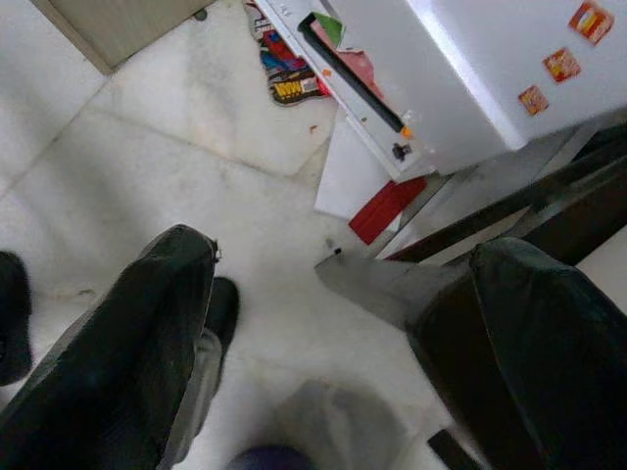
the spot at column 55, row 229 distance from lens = 0.620 m
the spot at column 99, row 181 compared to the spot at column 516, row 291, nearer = the spot at column 516, row 291
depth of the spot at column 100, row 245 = 0.629 m
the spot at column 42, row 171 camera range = 0.610 m
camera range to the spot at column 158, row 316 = 0.066 m
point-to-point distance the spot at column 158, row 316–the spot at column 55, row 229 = 0.667 m
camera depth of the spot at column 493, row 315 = 0.095 m
